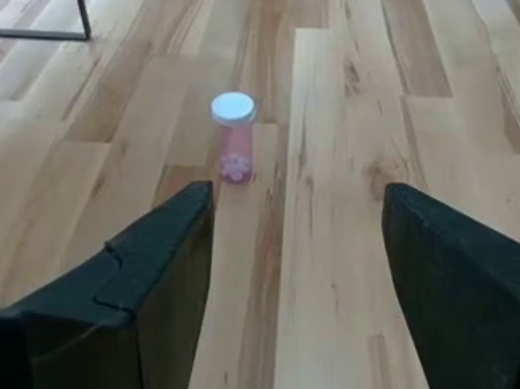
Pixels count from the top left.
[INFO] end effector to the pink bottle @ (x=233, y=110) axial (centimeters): 21
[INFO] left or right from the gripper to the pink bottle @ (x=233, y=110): left
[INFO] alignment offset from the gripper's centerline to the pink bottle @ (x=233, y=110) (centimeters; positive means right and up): [-3, -5]
